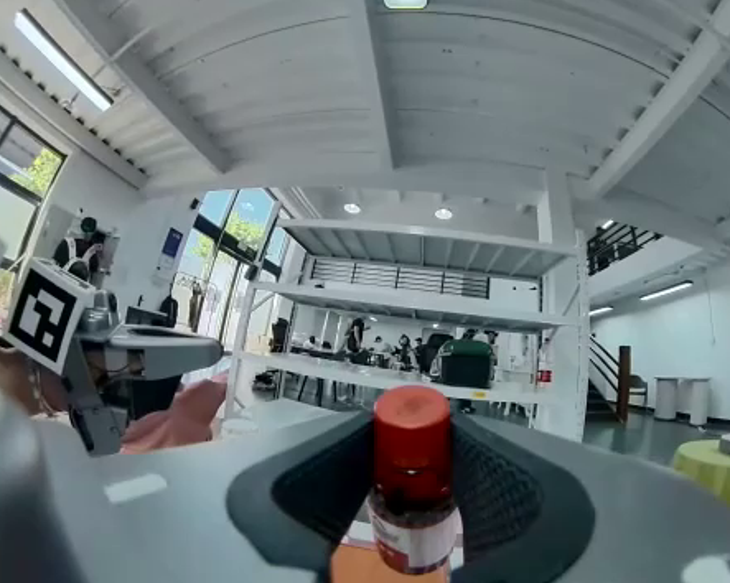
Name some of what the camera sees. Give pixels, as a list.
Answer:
- bottle (414, 503)

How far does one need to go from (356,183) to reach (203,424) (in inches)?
84.95

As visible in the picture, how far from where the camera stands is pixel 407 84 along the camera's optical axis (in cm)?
139.0

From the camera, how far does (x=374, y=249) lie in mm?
1747

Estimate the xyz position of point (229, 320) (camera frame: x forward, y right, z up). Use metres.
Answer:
(5.755, -3.229, -0.670)

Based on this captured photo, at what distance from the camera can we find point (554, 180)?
162.8 cm

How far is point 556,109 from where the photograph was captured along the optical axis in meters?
1.156

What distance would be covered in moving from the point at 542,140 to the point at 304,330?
8096mm

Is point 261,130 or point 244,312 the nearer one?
point 244,312

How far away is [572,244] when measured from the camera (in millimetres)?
1489

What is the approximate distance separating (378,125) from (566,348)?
2.027m

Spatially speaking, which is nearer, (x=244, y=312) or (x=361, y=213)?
(x=244, y=312)

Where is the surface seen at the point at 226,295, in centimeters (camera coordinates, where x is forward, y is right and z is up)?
(562.7, -322.9, -9.2)

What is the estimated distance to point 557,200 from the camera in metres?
1.585

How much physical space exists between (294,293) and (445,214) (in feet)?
19.556

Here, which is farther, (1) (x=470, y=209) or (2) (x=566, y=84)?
(1) (x=470, y=209)

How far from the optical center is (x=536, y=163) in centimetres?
169.8

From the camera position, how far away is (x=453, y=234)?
1.286 metres
